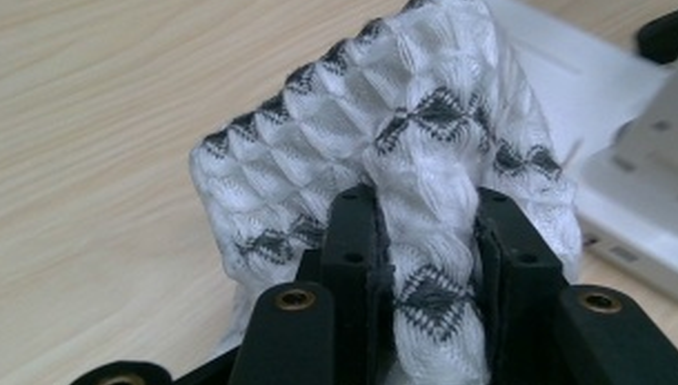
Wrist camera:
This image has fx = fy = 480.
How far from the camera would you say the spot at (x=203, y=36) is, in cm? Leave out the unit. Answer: 25.6
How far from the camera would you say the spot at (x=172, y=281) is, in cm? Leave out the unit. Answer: 17.5
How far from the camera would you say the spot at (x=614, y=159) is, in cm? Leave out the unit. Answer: 18.6
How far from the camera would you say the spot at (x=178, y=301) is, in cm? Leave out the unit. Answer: 17.0
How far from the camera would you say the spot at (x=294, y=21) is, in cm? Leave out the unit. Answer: 26.7
